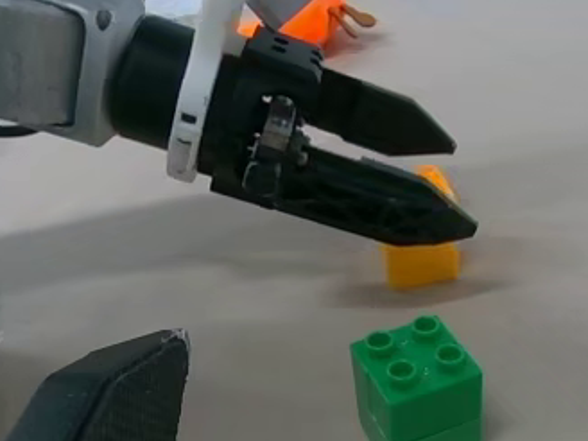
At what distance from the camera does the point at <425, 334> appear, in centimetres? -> 20.8cm
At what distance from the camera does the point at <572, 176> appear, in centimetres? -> 35.6cm
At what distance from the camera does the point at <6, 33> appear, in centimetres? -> 25.3cm
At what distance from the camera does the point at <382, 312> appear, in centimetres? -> 27.8cm
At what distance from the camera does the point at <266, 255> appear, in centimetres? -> 32.9cm
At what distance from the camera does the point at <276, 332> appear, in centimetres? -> 27.8cm
